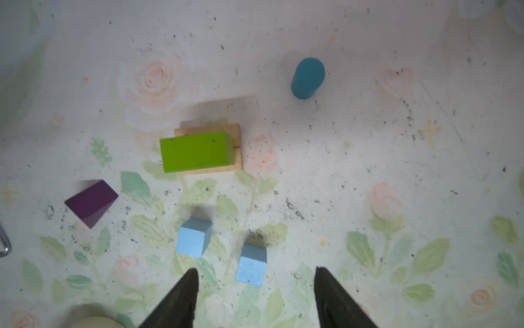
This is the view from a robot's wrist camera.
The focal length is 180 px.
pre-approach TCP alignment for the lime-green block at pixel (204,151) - 4.4cm left; 3.1cm up
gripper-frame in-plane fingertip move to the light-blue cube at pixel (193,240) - 6.8cm left; 6.6cm down
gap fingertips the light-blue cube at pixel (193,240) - 13.1cm
